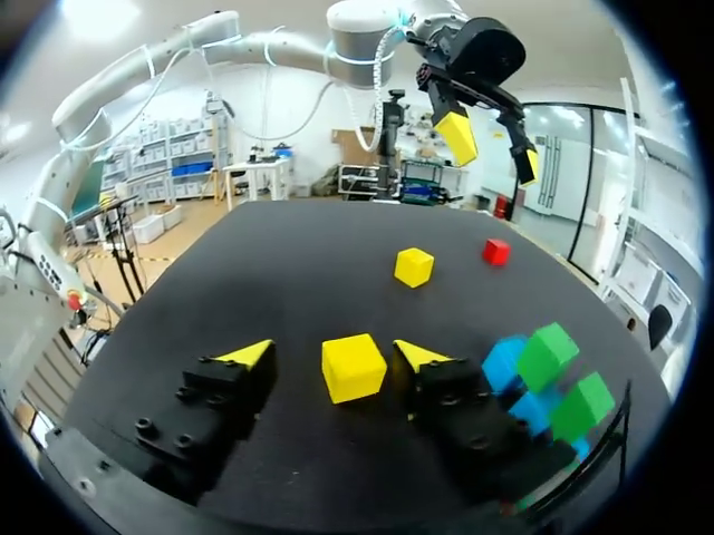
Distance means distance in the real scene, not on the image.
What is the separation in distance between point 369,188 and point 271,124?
2135 millimetres

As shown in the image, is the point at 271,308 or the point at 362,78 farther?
the point at 362,78

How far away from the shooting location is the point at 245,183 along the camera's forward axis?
349.4 centimetres

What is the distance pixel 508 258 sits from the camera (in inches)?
12.95

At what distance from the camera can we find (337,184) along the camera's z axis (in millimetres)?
3891

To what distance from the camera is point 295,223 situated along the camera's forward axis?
15.83 inches

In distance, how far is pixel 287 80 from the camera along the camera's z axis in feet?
10.531

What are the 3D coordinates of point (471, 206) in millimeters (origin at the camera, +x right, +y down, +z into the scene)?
(2591, -1059, 4132)

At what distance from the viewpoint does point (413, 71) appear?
3209mm

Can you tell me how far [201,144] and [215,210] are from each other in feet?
5.004

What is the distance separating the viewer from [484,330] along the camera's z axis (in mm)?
183

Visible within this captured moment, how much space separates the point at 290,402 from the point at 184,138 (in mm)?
4908

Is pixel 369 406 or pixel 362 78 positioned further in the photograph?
pixel 362 78

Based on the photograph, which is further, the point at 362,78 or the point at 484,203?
the point at 484,203

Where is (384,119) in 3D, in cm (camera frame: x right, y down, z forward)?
(43.1, -141.6, 206.0)

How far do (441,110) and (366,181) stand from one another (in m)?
3.498

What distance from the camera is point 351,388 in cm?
11.8

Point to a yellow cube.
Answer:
[354,366]
